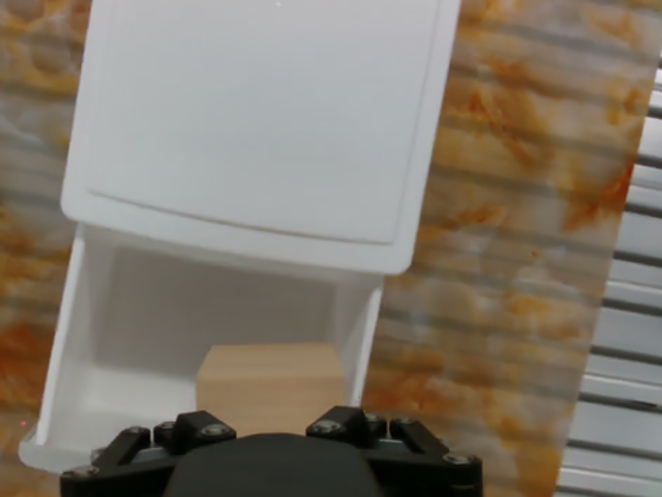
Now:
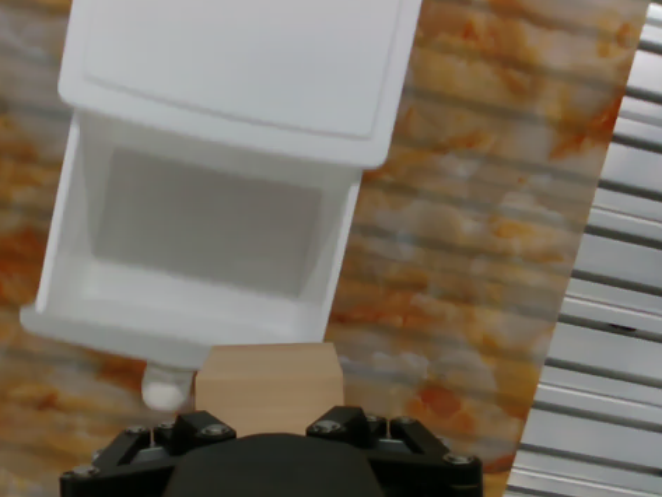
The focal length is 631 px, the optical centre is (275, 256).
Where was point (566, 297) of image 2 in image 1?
[585, 374]
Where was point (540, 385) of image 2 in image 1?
[563, 469]
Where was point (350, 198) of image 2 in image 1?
[373, 301]
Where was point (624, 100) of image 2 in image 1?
[636, 167]
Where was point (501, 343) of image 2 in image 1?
[523, 424]
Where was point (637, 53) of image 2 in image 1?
[647, 120]
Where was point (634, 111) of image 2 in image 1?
[644, 178]
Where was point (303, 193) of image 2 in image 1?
[316, 287]
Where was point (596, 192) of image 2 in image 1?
[612, 264]
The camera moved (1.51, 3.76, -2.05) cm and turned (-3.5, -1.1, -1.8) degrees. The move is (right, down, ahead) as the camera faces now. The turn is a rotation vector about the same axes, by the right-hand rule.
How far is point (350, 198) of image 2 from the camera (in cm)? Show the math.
In image 1: (373, 301)
Lens distortion: small
Without the rotation = (373, 301) rotated by (3.5, 1.1, 1.8) degrees = (384, 266)
Disparity in y = 266 − 198 = 68 px
Pixels from centre = 266 − 256 = 10 px
Depth = (focal length × move down − pixels from centre × move ahead) / disparity = (631 × 3.76 − 10 × (-2.05)) / 68 = (2372.56 − (-20.5)) / 68 = 2393.06 / 68 = 35.2 cm
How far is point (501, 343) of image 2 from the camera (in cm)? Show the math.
In image 1: (523, 424)
Lens distortion: small
Without the rotation = (523, 424) rotated by (3.5, 1.1, 1.8) degrees = (529, 392)
Disparity in y = 392 − 343 = 49 px
Pixels from centre = 392 − 256 = 136 px
Depth = (focal length × move down − pixels from centre × move ahead) / disparity = (631 × 3.76 − 136 × (-2.05)) / 49 = (2372.56 − (-278.8)) / 49 = 2651.36 / 49 = 54.1 cm
